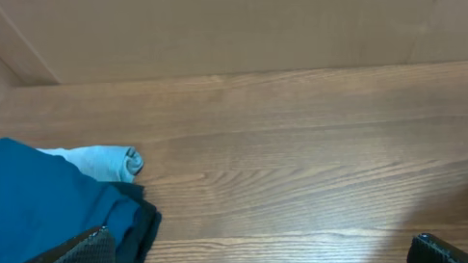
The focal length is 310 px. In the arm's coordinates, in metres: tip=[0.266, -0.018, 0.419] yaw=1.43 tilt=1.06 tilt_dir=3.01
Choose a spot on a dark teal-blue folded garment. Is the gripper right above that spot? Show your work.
Dark teal-blue folded garment: at (33, 211)
Where the gripper would land: below the picture
Error right in the picture ≈ -0.301 m
Error up in the picture ≈ 0.117 m
Picture right, in the arm's axes = (cos(yaw), sin(yaw)) = (cos(1.43), sin(1.43)) = (0.140, 0.990)
Picture up, in the arm's axes = (-sin(yaw), cos(yaw)) = (-0.990, 0.140)
Move = error right · picture right + error up · picture up = -0.301 · (0.140, 0.990) + 0.117 · (-0.990, 0.140) = (-0.158, -0.282) m
New position = tip + move = (0.266, -0.018) + (-0.158, -0.282) = (0.108, -0.300) m
Distance to move = √((-0.158)² + (-0.282)²) = 0.323 m
Lined up (within 0.02 m)? 0.323 ≥ 0.02, so no
